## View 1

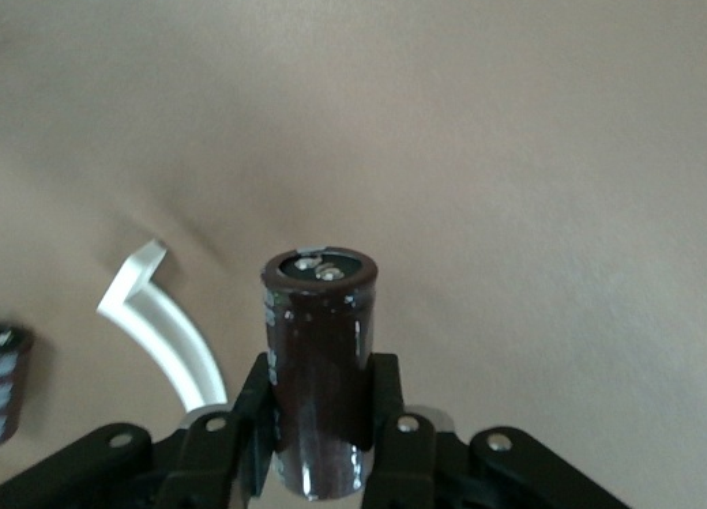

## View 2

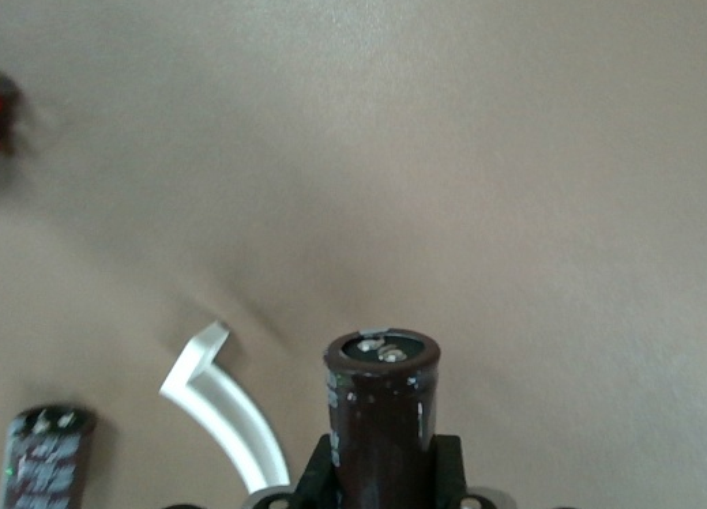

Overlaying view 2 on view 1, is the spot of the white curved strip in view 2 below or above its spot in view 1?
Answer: below
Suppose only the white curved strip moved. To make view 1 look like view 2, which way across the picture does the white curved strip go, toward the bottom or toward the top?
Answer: toward the bottom
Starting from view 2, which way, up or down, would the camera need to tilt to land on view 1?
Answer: down
